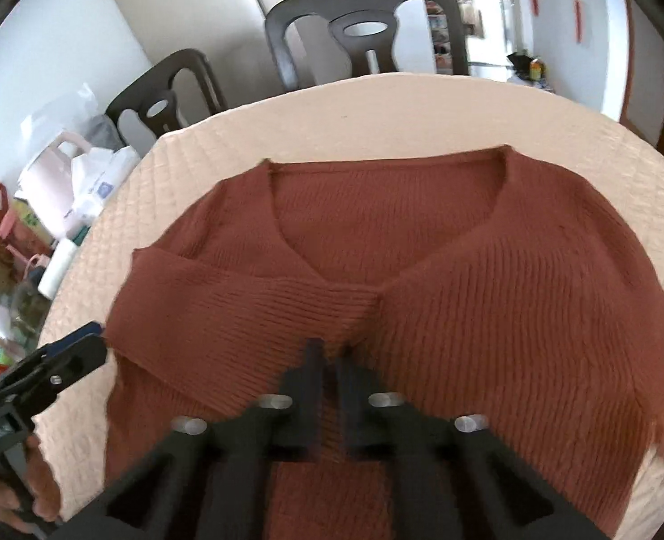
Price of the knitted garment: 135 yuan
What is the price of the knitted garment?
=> The knitted garment costs 135 yuan.
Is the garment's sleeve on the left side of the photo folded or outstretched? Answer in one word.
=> Folded
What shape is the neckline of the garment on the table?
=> The neckline is V-shaped.
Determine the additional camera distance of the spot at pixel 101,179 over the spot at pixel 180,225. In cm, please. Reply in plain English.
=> Looks like 13.3 cm.
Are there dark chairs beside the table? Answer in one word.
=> Yes
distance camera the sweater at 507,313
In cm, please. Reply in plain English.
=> 10.4 cm or so.
